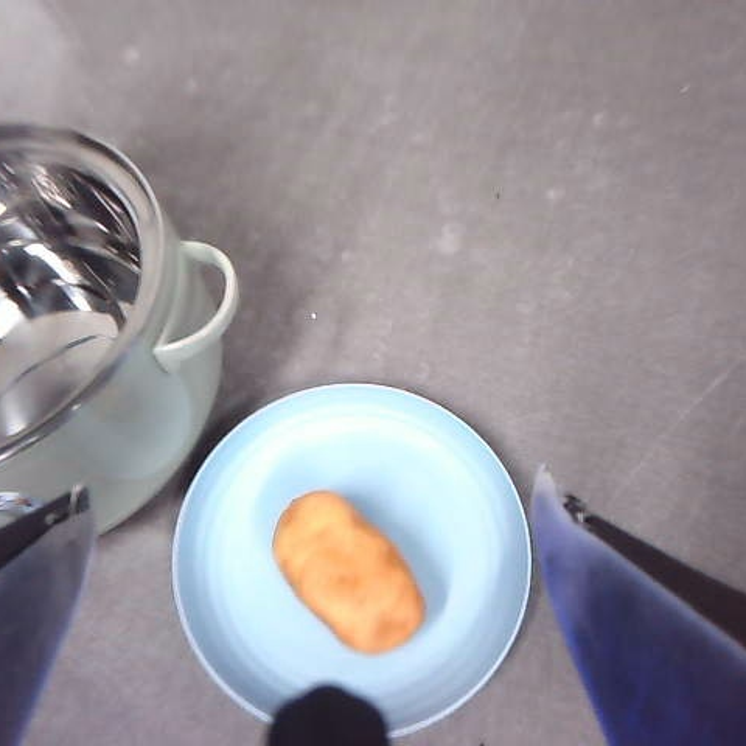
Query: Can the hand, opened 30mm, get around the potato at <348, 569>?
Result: no
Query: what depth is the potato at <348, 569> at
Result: about 13.9in
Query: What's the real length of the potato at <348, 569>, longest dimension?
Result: about 3.6in
